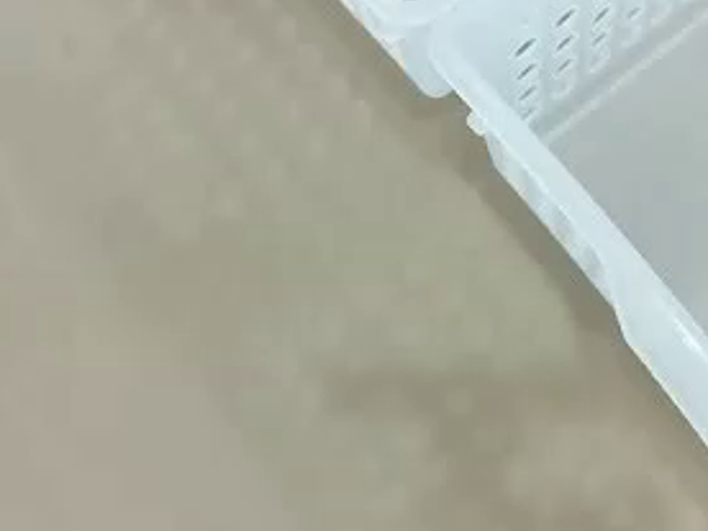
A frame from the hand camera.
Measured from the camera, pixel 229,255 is 26.0 cm away.
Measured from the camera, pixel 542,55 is 21.6 cm away.
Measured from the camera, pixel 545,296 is 24.5 cm away.
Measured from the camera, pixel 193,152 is 26.8 cm away.
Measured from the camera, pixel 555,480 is 23.5 cm away.
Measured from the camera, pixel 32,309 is 26.6 cm away.
